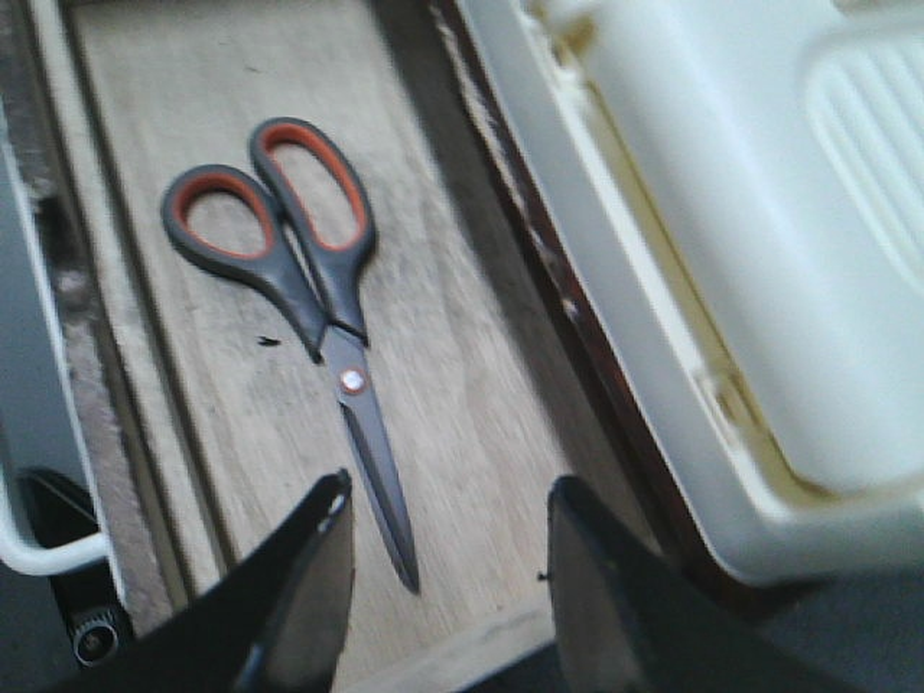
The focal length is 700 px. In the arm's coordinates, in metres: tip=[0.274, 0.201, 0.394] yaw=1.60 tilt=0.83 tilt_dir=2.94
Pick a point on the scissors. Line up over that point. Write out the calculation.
Scissors: at (325, 314)
Going straight down, the gripper lands at: (368, 604)
Error right in the picture ~ -0.022 m
Error up in the picture ~ 0.106 m
Picture right, in the arm's axes = (cos(yaw), sin(yaw)) = (cos(1.60), sin(1.60)) = (-0.029, 1.000)
Picture up, in the arm's axes = (-sin(yaw), cos(yaw)) = (-1.000, -0.029)
Move = error right * picture right + error up * picture up = -0.022 * (-0.029, 1.000) + 0.106 * (-1.000, -0.029) = (-0.105, -0.025) m
Target = tip + move = (0.274, 0.201) + (-0.105, -0.025) = (0.169, 0.176) m
Distance to move = sqrt((-0.105)**2 + (-0.025)**2) = 0.108 m
Lined up to begin with (within 0.02 m)? 0.108 >= 0.02, so no
